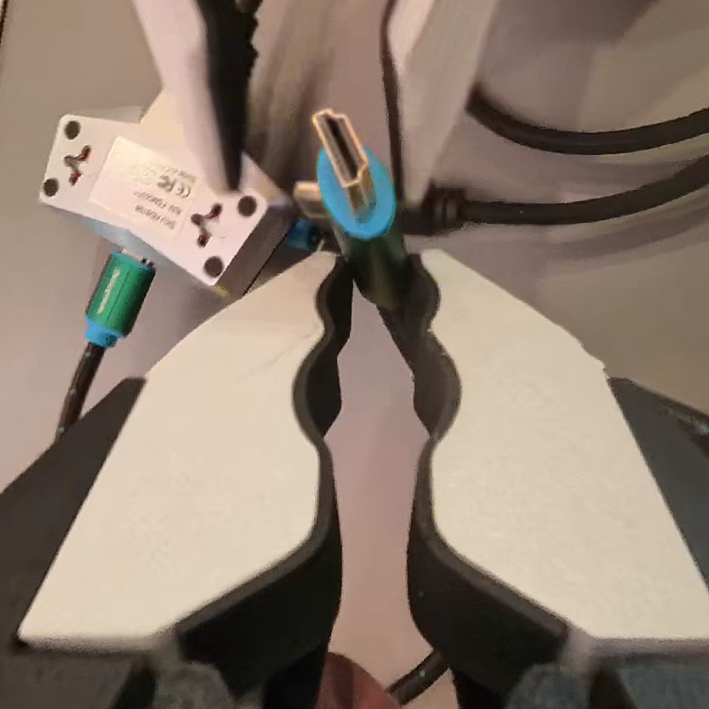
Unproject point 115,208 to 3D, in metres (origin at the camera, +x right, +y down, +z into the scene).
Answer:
(-0.082, -0.051, 0.236)

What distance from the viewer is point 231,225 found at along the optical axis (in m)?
0.218

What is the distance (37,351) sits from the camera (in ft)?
0.990

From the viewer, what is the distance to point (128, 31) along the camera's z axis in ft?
0.942

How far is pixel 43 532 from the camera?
75 mm

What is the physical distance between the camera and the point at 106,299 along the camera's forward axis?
23.9cm

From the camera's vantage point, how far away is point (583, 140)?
204 millimetres

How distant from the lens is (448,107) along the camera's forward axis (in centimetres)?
10.5

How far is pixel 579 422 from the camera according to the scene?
8.6 cm

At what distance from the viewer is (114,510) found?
3.04 inches
